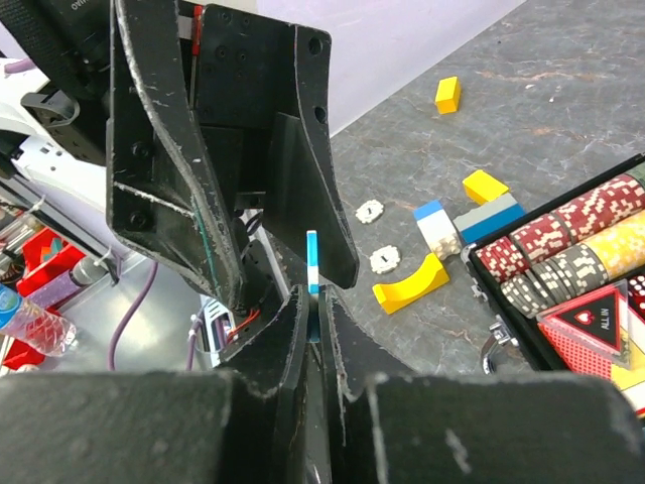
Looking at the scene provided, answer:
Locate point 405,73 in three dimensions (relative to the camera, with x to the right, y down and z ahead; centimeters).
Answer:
(14.7, -29.8, 76.7)

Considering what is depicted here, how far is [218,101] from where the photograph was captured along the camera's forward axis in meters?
0.194

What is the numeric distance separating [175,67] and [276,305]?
0.411m

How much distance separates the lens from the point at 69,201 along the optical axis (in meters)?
0.725

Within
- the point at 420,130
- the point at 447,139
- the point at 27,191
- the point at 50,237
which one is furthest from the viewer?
the point at 50,237

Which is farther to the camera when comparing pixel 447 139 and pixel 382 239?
pixel 447 139

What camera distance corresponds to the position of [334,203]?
0.180m

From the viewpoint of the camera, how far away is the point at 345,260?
17.6 cm

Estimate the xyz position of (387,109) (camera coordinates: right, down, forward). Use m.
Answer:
(0.106, -0.216, 0.710)

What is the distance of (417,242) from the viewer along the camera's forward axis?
51.1 centimetres

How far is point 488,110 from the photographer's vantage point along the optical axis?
23.35 inches

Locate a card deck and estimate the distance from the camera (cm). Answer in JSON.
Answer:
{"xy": [620, 343], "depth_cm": 31.3}

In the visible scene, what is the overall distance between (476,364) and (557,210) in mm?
158

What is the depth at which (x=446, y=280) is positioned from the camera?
45.8cm

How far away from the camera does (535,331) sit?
0.355 metres

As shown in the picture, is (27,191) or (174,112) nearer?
(174,112)

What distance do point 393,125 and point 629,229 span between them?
0.394m

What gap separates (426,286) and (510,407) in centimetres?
43.5
